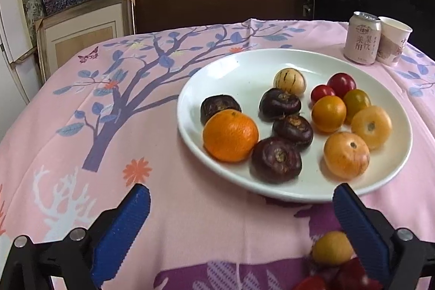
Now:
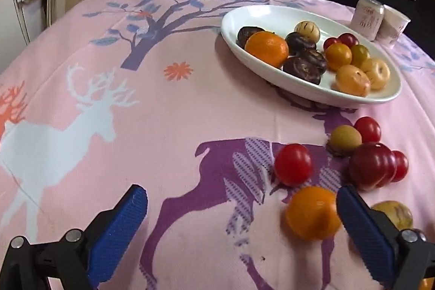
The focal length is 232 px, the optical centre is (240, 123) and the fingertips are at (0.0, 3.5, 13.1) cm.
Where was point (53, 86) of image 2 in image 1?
[24, 196]
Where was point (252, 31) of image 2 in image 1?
[217, 104]
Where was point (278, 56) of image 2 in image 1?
[241, 147]
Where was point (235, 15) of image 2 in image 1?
[194, 84]
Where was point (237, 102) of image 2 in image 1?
[199, 211]
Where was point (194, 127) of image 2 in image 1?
[152, 251]
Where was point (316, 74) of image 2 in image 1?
[294, 160]
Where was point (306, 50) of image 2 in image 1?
[286, 117]
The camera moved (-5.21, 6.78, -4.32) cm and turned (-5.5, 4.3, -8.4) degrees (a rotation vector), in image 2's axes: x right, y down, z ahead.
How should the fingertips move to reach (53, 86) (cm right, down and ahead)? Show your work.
In image 1: (24, 196)
Lens distortion: too large to triangulate
Depth by eye: about 18.7 cm
Right of the camera: about -20.2 cm
Down from the camera: about -3.9 cm
Offset = (right, down, depth) - fingertips = (-20.2, -3.9, 18.7) - (0.0, 3.5, 13.1) = (-20.2, -7.4, 5.6) cm
Is that point where the fingertips would close? no
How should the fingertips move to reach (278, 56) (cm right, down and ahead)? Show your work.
In image 1: (241, 147)
Lens distortion: small
With the camera's turn undone = (241, 147) rotated by (5.5, -4.3, 8.4) degrees = (222, 123)
Disparity in y = 123 - 56 = 67 px
Pixels from centre = 123 - 123 = 0 px
Depth = (focal length * move down - pixels from centre * move ahead) / disparity = (232 * 6.78 - 0 * (-4.32)) / 67 = (1572.96 - 0) / 67 = 1572.96 / 67 = 23.5 cm
Right of the camera: about 3.9 cm
Down from the camera: about -7.0 cm
Offset = (right, down, depth) - fingertips = (3.9, -7.0, 23.5) - (0.0, 3.5, 13.1) = (3.9, -10.5, 10.4) cm
Is that point where the fingertips would close? no
